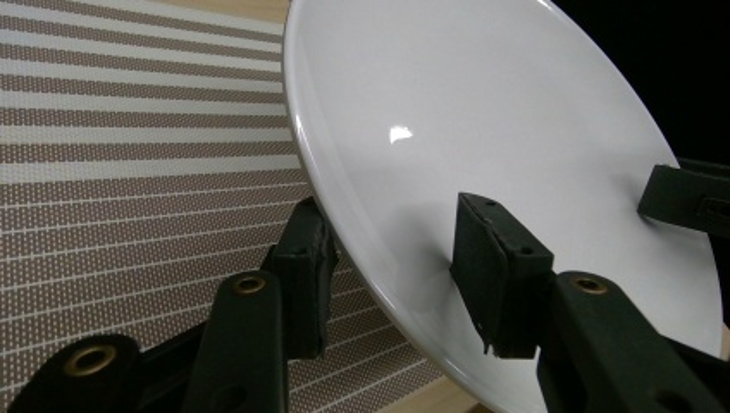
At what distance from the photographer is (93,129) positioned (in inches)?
7.79

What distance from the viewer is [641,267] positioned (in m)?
0.16

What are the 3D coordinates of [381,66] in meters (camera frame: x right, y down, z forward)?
(0.005, -0.046, 0.121)

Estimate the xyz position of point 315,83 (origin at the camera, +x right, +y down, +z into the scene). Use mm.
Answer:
(-13, -32, 98)

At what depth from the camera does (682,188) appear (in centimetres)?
15.6

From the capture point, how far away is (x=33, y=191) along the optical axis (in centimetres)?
17.0

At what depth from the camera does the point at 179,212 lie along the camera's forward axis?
0.647 feet

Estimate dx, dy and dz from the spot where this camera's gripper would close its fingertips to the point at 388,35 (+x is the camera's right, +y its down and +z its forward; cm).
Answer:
(-0.2, -6.7, 1.6)

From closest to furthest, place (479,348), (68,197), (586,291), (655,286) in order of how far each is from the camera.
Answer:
1. (586,291)
2. (479,348)
3. (655,286)
4. (68,197)

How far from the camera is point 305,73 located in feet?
0.31

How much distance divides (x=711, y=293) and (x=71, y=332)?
269mm

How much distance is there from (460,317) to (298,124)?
0.06 meters

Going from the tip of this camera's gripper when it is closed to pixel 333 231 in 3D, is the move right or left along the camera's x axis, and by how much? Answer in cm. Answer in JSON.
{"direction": "left", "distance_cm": 1.7}

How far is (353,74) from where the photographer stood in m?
0.11

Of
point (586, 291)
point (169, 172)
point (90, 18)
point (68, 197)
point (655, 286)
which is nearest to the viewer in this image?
point (586, 291)

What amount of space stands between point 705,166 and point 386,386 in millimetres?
198

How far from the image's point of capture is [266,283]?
0.227ft

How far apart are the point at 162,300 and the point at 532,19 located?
227mm

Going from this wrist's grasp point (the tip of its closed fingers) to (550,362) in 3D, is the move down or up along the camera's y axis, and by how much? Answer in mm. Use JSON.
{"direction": "down", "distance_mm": 22}

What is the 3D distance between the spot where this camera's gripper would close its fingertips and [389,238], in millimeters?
19

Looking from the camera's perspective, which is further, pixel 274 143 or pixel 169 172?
pixel 274 143

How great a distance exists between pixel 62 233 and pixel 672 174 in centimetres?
26.8

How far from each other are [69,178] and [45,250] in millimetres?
38

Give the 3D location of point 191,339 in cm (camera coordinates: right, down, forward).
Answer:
(-3.1, 2.4, 6.6)

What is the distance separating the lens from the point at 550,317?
0.230ft

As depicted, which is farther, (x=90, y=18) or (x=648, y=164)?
(x=90, y=18)
